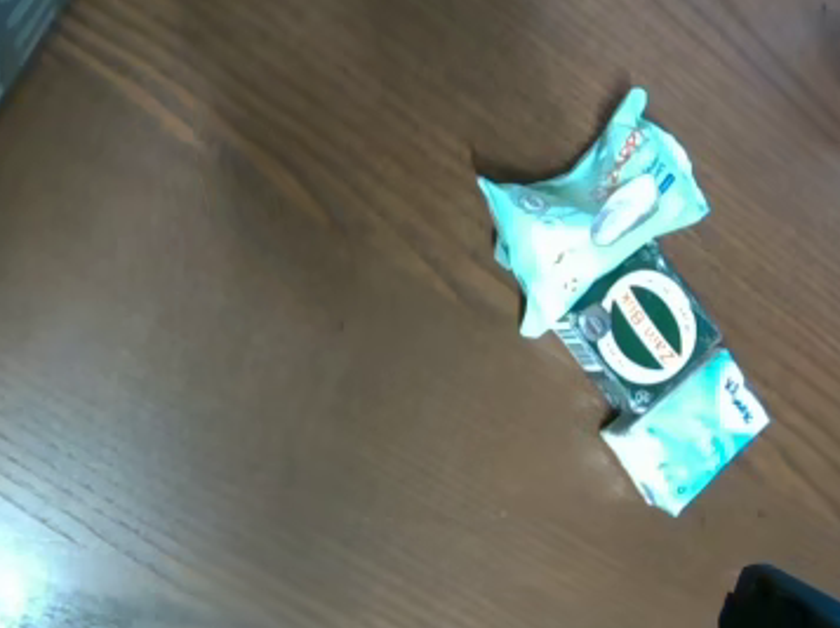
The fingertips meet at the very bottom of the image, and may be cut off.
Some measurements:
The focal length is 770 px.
1. How far forward until the jaws are level with the teal packet at (x=575, y=219)? Use a full sentence.
Looking down the gripper's axis, the fingertips are behind the teal packet at (x=575, y=219) by 26.9 centimeters.
2. Which way should I jog the tool to line it up with the teal packet at (x=575, y=219), left or right? Use a full sentence.
To center on the teal packet at (x=575, y=219), the arm must translate right.
